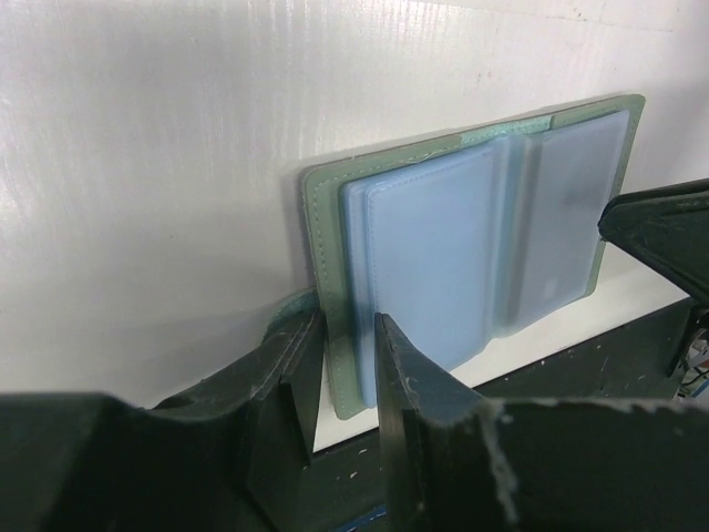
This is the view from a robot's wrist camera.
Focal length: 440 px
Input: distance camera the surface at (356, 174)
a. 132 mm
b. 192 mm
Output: a. 132 mm
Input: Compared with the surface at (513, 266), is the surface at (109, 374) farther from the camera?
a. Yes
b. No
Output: b. No
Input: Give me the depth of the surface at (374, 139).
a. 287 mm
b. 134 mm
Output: b. 134 mm
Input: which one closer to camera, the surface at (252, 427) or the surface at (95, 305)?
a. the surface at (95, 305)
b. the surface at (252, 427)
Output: b. the surface at (252, 427)
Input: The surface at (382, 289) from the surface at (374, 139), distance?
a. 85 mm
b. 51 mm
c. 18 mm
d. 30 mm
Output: b. 51 mm
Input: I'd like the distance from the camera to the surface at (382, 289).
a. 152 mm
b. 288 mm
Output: a. 152 mm
